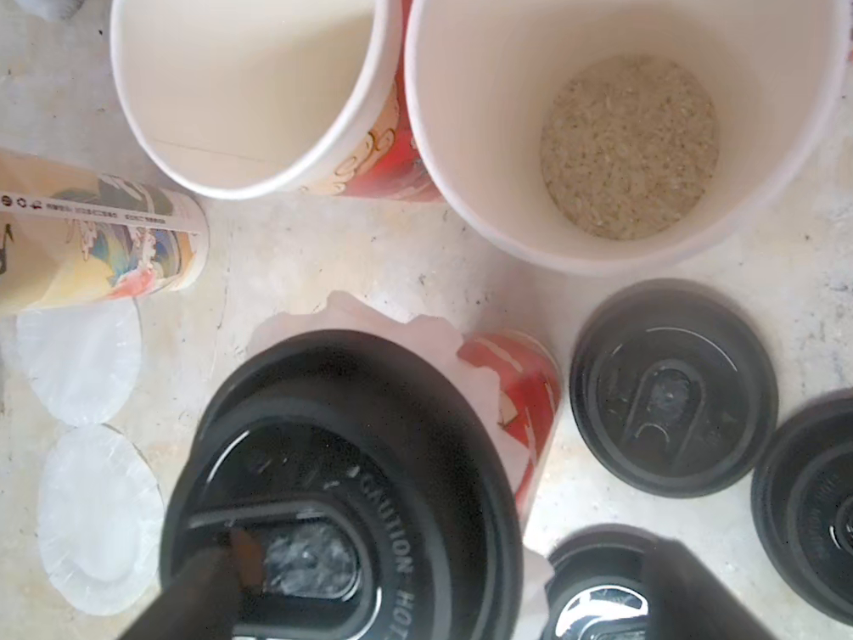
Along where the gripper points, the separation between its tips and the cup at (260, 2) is 15.3 cm.
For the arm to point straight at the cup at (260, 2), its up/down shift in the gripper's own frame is 7.8 cm up.
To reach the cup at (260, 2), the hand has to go left.
